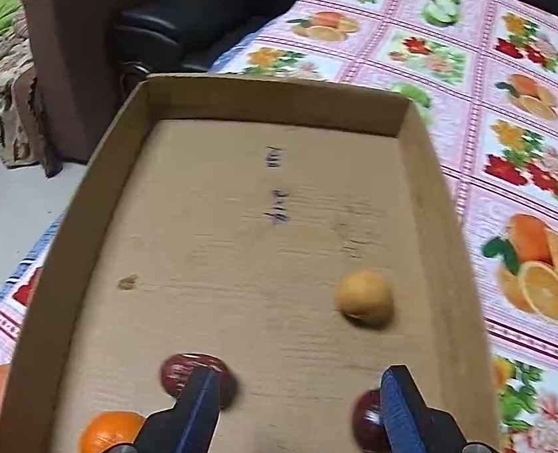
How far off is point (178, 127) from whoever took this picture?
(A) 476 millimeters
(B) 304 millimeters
B
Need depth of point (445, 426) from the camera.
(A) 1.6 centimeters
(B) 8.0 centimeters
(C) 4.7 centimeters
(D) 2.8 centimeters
B
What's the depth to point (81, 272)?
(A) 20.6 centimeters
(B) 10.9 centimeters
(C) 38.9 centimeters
A
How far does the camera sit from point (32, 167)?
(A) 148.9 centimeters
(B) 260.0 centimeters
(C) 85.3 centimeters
A
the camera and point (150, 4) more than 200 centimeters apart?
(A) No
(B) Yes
A
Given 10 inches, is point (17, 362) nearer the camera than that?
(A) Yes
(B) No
A
